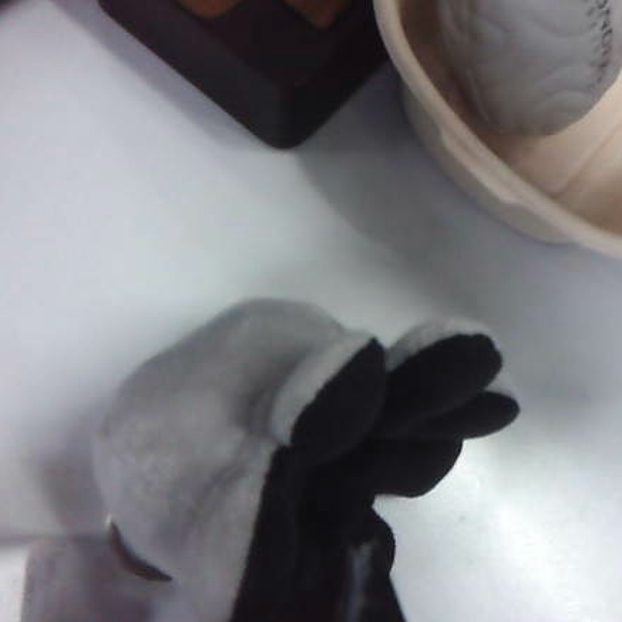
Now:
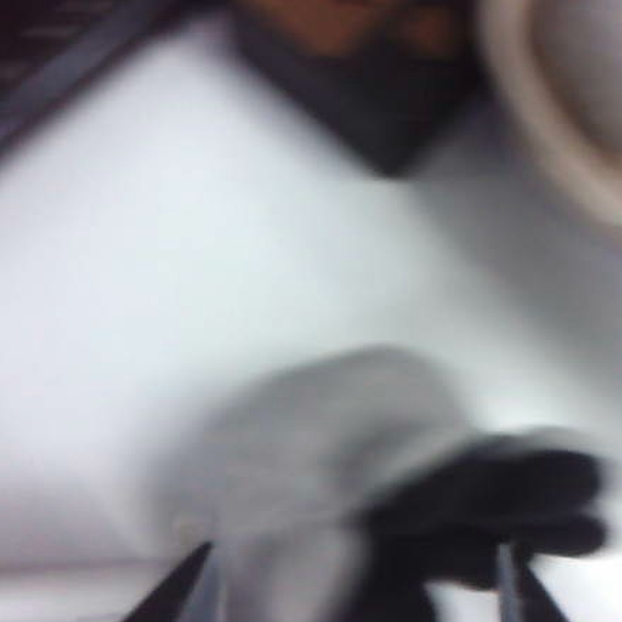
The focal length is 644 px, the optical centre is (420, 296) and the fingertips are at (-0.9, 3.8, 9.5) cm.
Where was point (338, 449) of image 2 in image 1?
[234, 402]
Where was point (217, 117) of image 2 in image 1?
[86, 79]
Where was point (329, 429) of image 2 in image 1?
[225, 384]
